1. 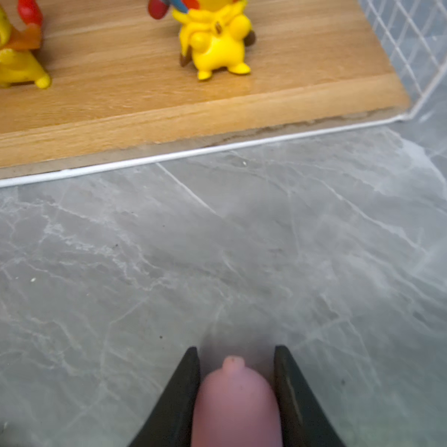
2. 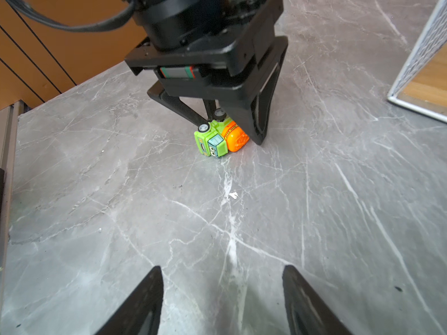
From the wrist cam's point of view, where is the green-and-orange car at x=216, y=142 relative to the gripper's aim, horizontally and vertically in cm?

left by 0.4 centimeters and up by 2.5 centimeters

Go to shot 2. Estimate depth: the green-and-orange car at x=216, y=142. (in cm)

18.0 centimeters

